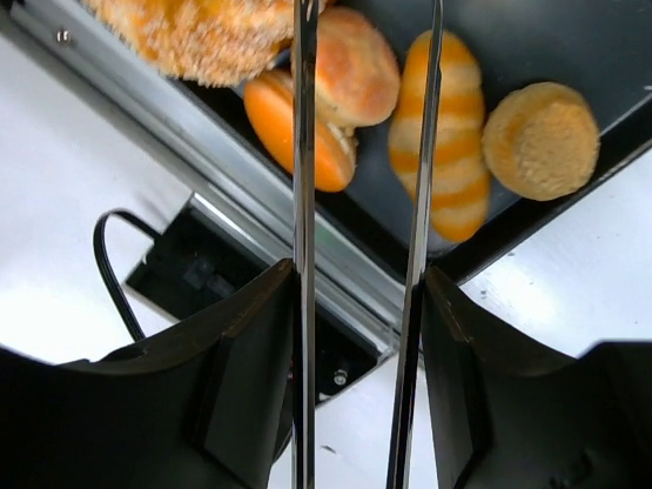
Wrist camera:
Q1. If someone blew on the black rectangular tray at pixel (604, 14) from the side facing away from the middle of the photo, which way would it drift in the image, left or right?
A1. Left

Q2. Within the frame, could more equal-width items be lined up side by side to the right of the black rectangular tray at pixel (604, 14) than to its left?
A2. No

